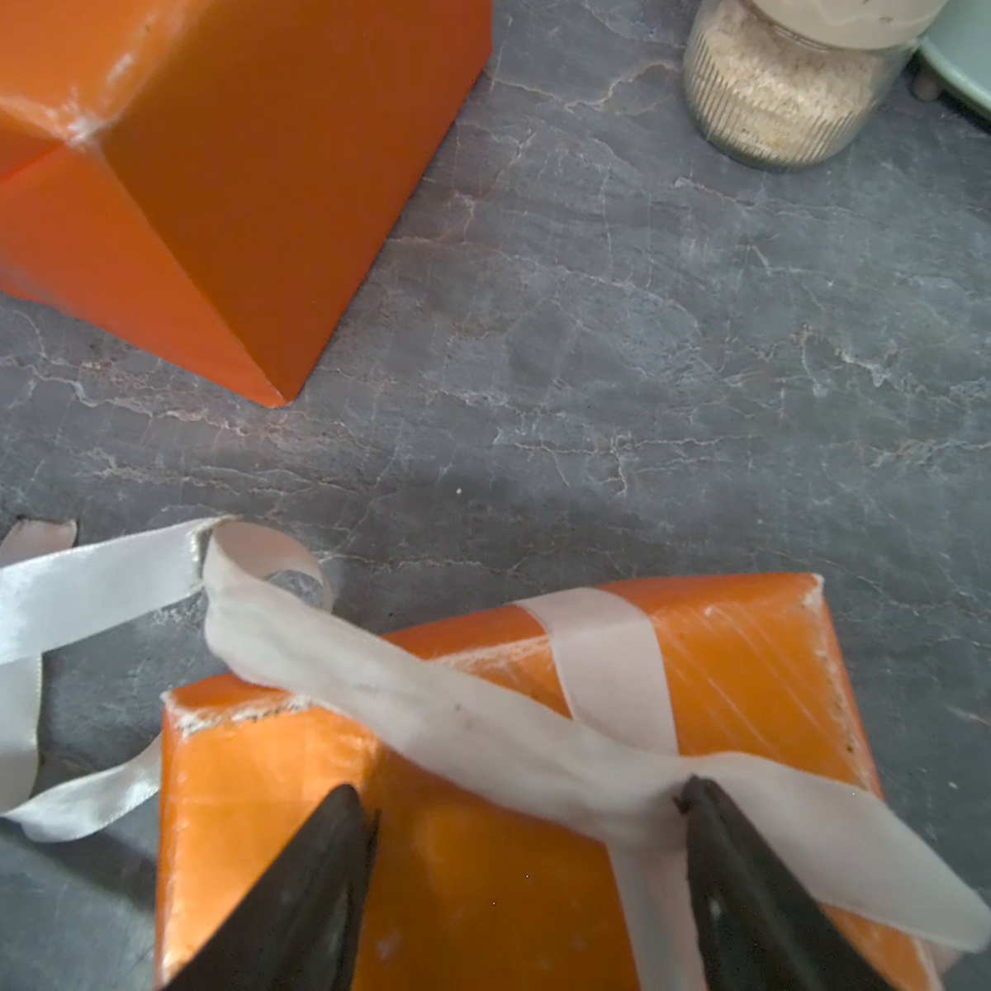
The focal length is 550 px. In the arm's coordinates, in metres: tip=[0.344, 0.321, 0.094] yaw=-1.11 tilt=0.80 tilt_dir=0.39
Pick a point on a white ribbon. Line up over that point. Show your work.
White ribbon: at (538, 761)
Where the gripper would land: (528, 809)
Error right in the picture ≈ 0.001 m
Error up in the picture ≈ 0.007 m
Picture right, in the arm's axes = (cos(yaw), sin(yaw)) = (cos(-1.11), sin(-1.11)) = (0.445, -0.896)
Picture up, in the arm's axes = (-sin(yaw), cos(yaw)) = (0.896, 0.445)
Move = error right * picture right + error up * picture up = 0.001 * (0.445, -0.896) + 0.007 * (0.896, 0.445) = (0.007, 0.002) m
Target = tip + move = (0.344, 0.321) + (0.007, 0.002) = (0.351, 0.323) m
Length of the move = sqrt(0.007^2 + 0.002^2) = 0.007 m
Lined up before moving (within 0.02 m)? 0.007 < 0.02, so yes
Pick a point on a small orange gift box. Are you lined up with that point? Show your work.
Small orange gift box: at (495, 896)
Where the gripper would land: (528, 809)
Error right in the picture ≈ -0.005 m
Error up in the picture ≈ -0.013 m
Picture right, in the arm's axes = (cos(yaw), sin(yaw)) = (cos(-1.11), sin(-1.11)) = (0.445, -0.896)
Picture up, in the arm's axes = (-sin(yaw), cos(yaw)) = (0.896, 0.445)
Move = error right * picture right + error up * picture up = -0.005 * (0.445, -0.896) + (-0.013) * (0.896, 0.445) = (-0.014, -0.001) m
Target = tip + move = (0.344, 0.321) + (-0.014, -0.001) = (0.330, 0.320) m
Length of the move = sqrt((-0.014)^2 + (-0.001)^2) = 0.014 m
Lined up (within 0.02 m)? 0.014 < 0.02, so yes
